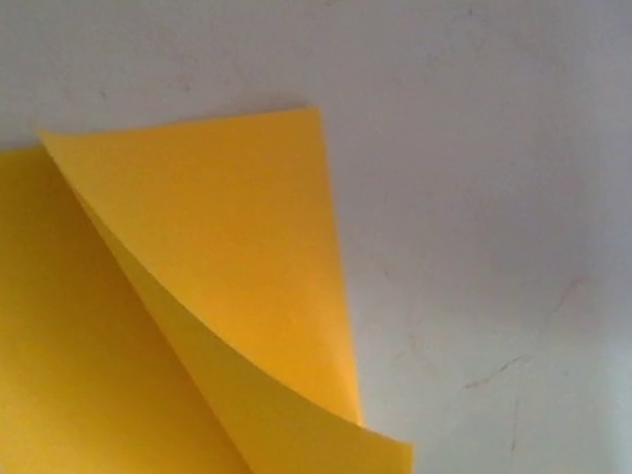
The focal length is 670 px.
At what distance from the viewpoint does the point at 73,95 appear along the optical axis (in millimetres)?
142

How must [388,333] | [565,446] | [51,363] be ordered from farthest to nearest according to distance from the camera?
[565,446] → [388,333] → [51,363]

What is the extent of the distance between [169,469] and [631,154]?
26.0 centimetres

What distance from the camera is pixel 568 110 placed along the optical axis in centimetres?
27.1

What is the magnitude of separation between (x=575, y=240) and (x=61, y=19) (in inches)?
8.66

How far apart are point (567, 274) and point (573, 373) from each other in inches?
1.82

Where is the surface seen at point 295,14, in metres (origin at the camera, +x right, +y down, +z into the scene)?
(-0.005, -0.058, 0.178)

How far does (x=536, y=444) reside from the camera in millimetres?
268

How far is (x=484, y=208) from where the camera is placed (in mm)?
236

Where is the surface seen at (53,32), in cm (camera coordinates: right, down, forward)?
(-5.3, -4.1, 13.9)

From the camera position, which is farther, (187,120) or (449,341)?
(449,341)

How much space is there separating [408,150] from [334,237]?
0.133 feet

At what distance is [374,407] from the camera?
0.20 metres

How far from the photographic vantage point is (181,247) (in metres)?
0.16

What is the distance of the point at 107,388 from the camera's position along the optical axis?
0.483ft

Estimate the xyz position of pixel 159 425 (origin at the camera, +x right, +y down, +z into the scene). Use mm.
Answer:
(-37, 44, 155)

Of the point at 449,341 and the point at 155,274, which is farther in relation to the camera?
the point at 449,341

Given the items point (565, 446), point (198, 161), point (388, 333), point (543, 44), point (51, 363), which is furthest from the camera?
point (565, 446)

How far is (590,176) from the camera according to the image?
0.29 m

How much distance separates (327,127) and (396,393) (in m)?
0.09

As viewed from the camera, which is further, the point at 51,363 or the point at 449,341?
the point at 449,341

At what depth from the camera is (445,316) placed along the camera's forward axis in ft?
0.74

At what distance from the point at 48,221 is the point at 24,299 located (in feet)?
0.05
